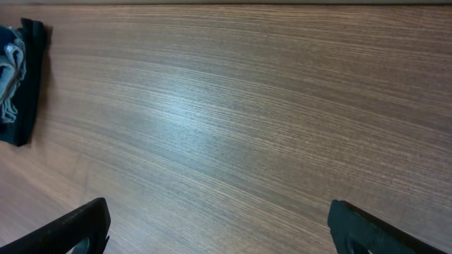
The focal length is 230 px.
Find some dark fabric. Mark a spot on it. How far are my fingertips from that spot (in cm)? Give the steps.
Where the fingertips would meet: pixel (223, 210), depth ≈ 9.5 cm
Dark fabric: pixel (16, 130), depth ≈ 46.8 cm
Ahead = object depth - fingertip depth = 46.8 - 9.5 = 37.3 cm
Right of the fingertips ≈ -42.8 cm
Down from the fingertips ≈ -2.6 cm
Total distance = √(ahead² + right² + down²) = √(37.3² + (-42.8)² + (-2.6)²) = 56.8 cm
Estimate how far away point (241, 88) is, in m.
0.294
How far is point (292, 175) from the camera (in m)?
0.257
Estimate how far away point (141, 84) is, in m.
0.366
